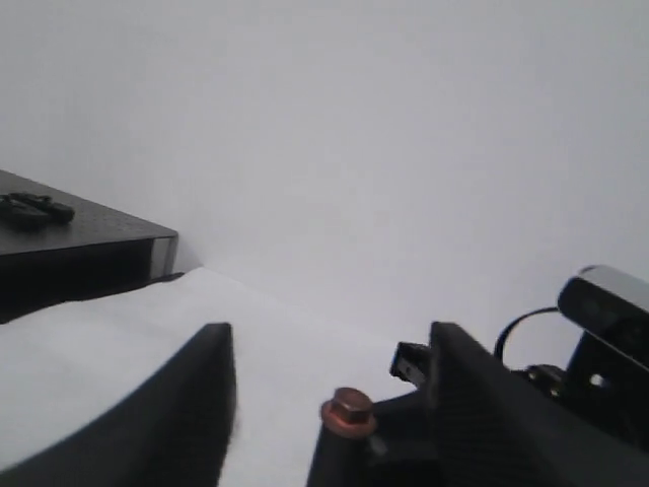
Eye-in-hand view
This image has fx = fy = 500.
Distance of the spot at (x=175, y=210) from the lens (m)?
0.880 m.
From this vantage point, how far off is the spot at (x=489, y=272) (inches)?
28.7 in.
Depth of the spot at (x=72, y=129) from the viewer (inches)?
36.6 in.
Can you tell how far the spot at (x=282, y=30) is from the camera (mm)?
797 mm.
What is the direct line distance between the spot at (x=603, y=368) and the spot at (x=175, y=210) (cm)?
76.9 cm.
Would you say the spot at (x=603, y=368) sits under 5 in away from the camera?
No.
